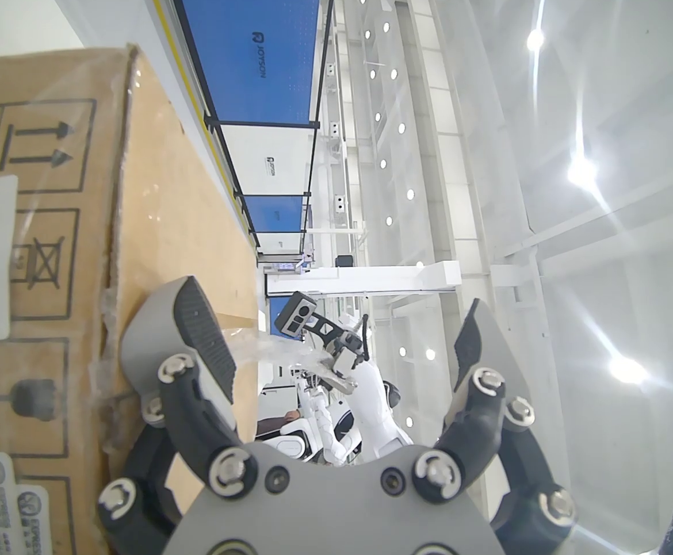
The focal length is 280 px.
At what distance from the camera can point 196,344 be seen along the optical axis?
87 mm

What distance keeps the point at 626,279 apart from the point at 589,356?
2.986 ft

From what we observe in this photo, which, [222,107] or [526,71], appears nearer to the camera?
[222,107]

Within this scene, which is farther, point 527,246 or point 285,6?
point 527,246

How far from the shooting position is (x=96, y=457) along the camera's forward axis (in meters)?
0.068

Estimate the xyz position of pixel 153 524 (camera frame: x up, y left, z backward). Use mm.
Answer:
(-59, 44, -59)

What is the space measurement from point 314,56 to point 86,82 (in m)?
2.642

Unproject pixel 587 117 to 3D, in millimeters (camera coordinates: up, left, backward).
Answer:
(1740, -2706, -2804)

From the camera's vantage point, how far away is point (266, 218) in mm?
4483

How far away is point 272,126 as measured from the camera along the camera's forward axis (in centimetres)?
275.4

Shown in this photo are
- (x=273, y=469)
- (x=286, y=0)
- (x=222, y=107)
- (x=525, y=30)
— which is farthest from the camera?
(x=525, y=30)

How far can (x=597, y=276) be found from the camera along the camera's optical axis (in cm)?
279.9

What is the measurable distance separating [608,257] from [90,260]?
3877 millimetres

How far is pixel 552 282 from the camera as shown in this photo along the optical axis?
3302 mm

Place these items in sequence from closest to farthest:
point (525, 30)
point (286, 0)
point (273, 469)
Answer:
point (273, 469) < point (286, 0) < point (525, 30)

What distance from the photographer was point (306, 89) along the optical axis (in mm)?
2406

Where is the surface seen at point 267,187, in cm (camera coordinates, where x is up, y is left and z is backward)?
(120.2, 90.9, -367.3)

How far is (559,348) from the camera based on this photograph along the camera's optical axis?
316.8 cm

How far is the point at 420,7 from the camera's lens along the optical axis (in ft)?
16.255

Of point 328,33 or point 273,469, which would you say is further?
point 328,33

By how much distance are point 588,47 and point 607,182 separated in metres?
1.499

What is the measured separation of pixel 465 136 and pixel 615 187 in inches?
101.41

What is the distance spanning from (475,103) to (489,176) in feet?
4.120
